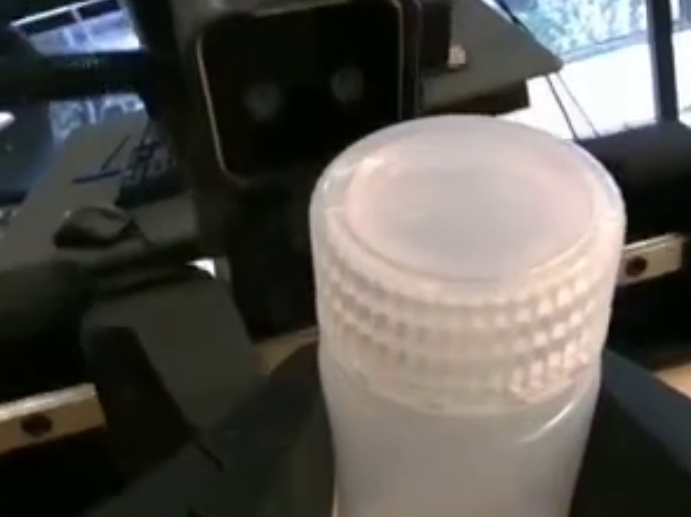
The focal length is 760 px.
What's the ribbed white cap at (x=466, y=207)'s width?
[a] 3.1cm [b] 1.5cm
a
